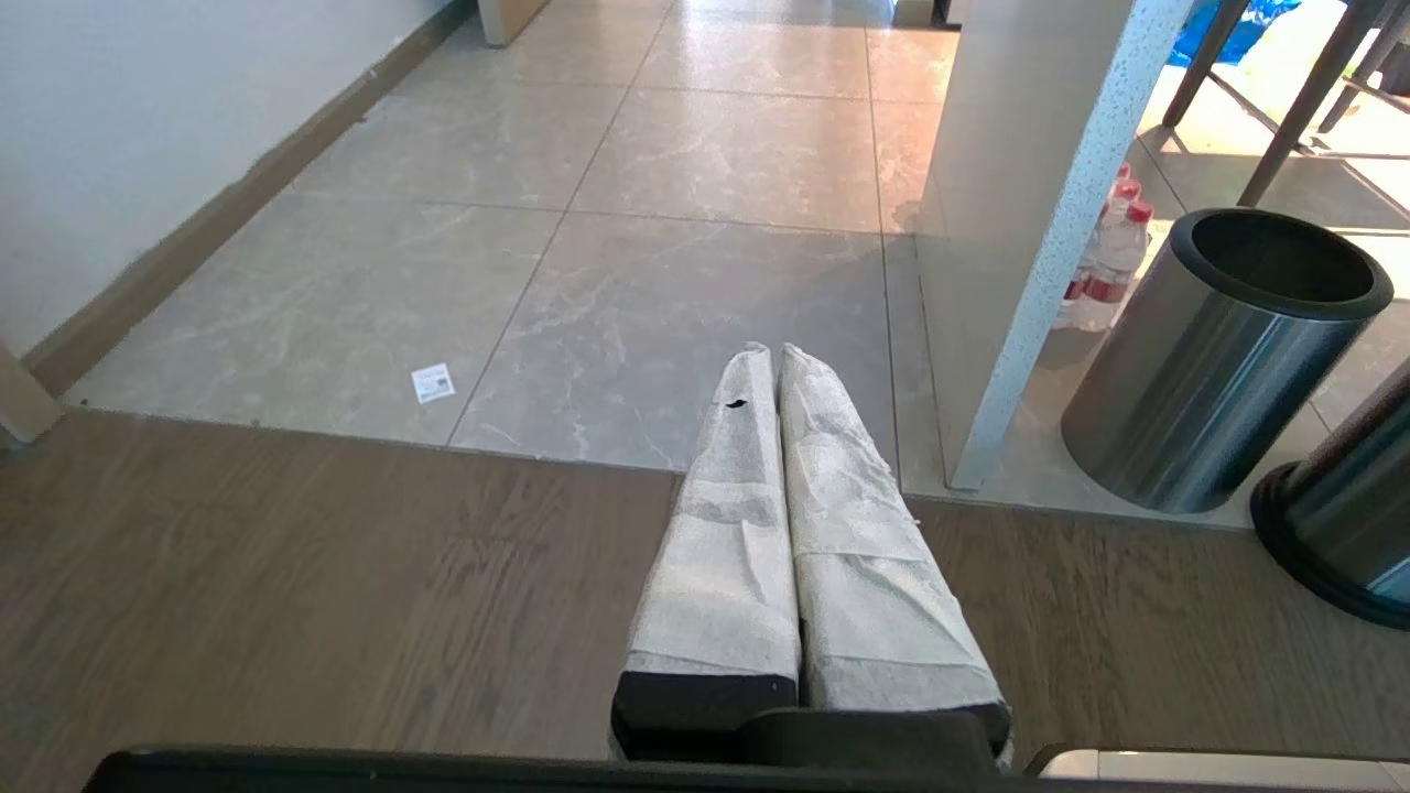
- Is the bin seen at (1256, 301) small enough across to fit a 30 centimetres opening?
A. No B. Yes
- B
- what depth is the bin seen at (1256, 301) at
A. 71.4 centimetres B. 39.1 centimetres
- A
